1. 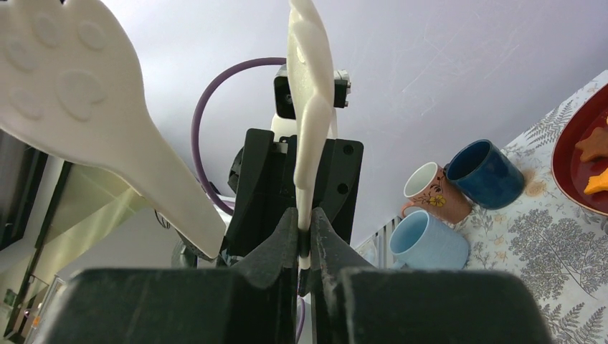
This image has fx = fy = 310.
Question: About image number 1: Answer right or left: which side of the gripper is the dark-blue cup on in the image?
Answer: right

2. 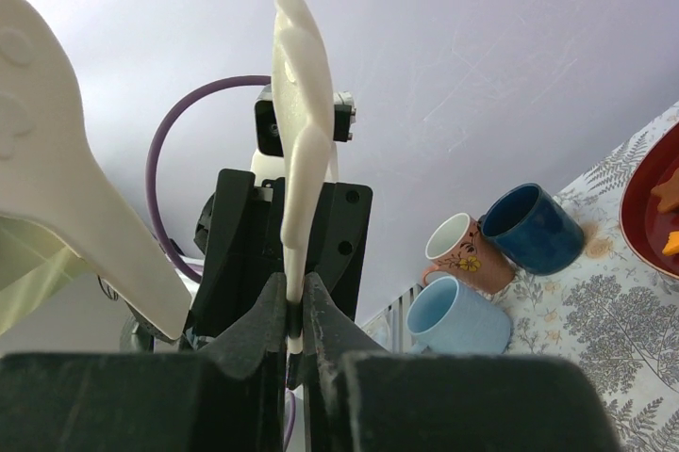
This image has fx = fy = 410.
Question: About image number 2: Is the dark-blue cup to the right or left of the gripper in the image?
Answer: right

